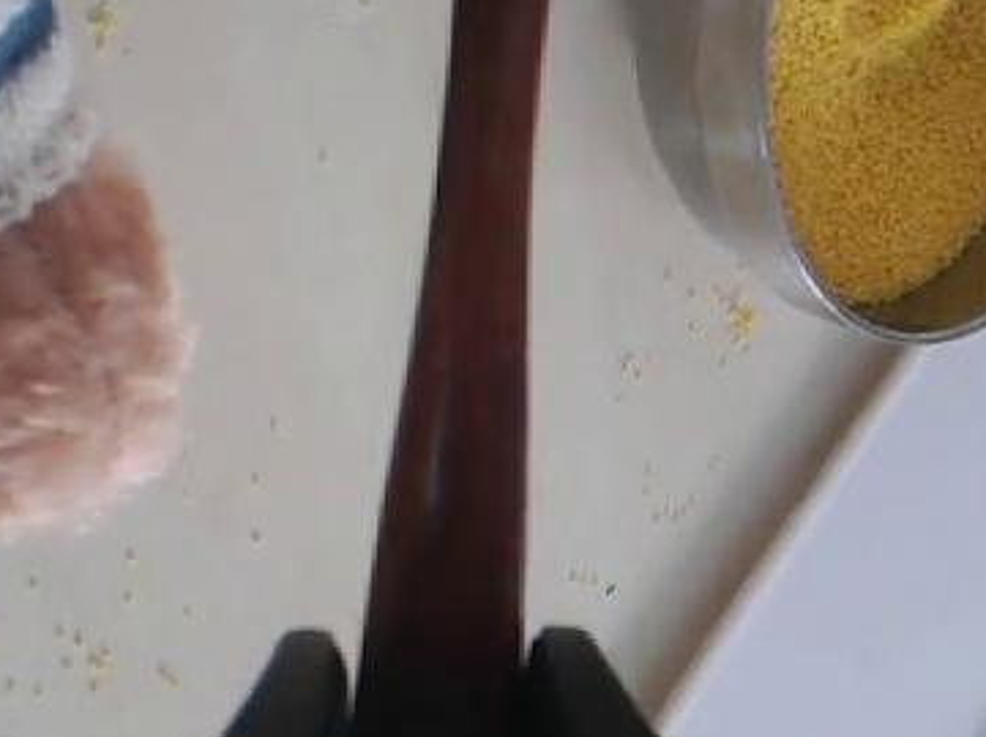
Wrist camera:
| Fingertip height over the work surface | 157 mm |
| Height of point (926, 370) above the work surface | 0 mm |
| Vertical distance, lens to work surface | 242 mm |
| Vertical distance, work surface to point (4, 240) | 92 mm |
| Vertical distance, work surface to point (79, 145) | 84 mm |
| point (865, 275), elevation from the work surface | 46 mm |
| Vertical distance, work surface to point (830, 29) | 46 mm |
